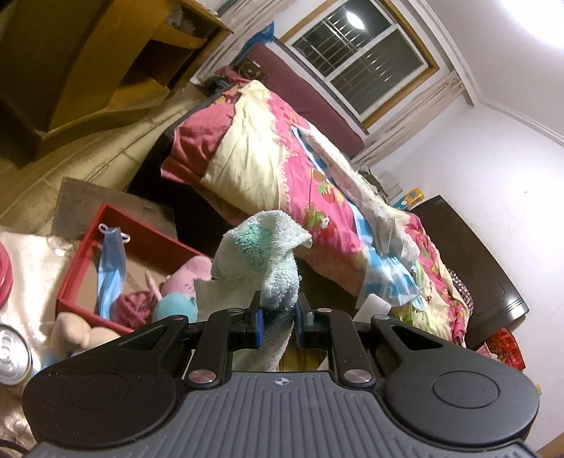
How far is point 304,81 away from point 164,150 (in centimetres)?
247.1

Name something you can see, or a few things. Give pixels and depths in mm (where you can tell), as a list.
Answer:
- beige teddy bear [79,335]: 199 mm
- pale green towel [263,247]: 134 mm
- dark red yarn ball [136,307]: 307 mm
- red box [76,278]
- shiny tablecloth [34,268]
- metal can [12,356]

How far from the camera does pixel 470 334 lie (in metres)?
1.352

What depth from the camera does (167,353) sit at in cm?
7.0

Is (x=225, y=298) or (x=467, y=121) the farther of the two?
(x=467, y=121)

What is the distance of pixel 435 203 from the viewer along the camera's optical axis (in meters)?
2.311

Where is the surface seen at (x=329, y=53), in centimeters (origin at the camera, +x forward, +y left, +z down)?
(252.9, -56.1, -218.5)

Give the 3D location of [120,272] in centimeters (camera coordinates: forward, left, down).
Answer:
(34.2, 24.3, 5.2)

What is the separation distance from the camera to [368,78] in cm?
269.0

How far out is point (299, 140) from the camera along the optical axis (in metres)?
1.047

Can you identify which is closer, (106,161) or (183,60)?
(106,161)

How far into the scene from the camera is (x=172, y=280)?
1.206 ft

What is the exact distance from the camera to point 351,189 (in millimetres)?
867

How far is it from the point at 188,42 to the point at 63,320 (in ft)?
3.861

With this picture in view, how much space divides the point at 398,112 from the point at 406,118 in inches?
5.48

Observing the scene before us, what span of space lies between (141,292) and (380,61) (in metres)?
3.435

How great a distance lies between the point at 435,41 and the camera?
2.088 m

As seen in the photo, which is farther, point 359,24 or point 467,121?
point 467,121
